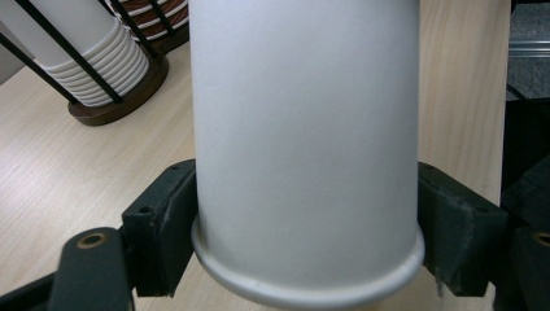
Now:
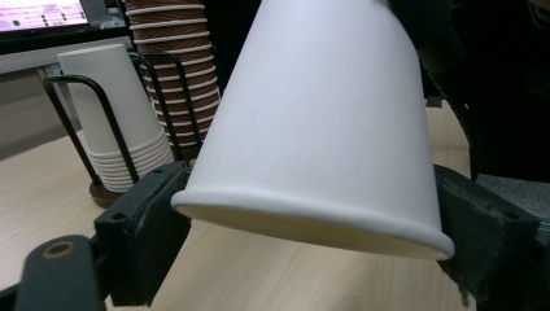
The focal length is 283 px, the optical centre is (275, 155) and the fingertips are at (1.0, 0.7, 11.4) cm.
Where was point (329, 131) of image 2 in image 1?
out of view
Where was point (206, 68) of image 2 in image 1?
out of view
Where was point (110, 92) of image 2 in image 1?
out of view
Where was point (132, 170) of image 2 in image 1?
[99, 79]
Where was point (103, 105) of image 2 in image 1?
[25, 9]
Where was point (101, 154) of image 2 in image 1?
[55, 67]
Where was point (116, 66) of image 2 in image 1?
out of view
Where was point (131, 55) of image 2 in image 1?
out of view
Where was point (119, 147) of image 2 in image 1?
[71, 55]
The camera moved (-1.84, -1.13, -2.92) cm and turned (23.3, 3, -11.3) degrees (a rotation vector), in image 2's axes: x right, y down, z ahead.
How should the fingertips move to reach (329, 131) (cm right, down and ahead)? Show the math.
Match in image 1: out of view, so can't triangulate
Estimated depth ≈ 5.5 cm
Right of the camera = (x - centre x) × depth / focal length = (329 - 275) × 5.5 / 283 = 1.0 cm
Down from the camera = (y - centre y) × depth / focal length = (131 - 155) × 5.5 / 283 = -0.5 cm
Offset = (right, down, depth) - fingertips = (1.0, -0.5, 5.5) - (1.0, 0.7, 11.4) = (0.0, -1.2, -5.9) cm
Would the fingertips close on that exact spot? no
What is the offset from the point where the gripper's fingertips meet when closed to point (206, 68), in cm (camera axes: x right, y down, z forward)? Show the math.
Match in image 1: out of view, so can't triangulate
Estimated depth ≈ 33.0 cm
Right of the camera ≈ -8.0 cm
Down from the camera ≈ -10.3 cm
Offset = (right, down, depth) - fingertips = (-8.0, -10.3, 33.0) - (1.0, 0.7, 11.4) = (-9.0, -11.0, 21.6) cm
Would the fingertips close on that exact spot? no
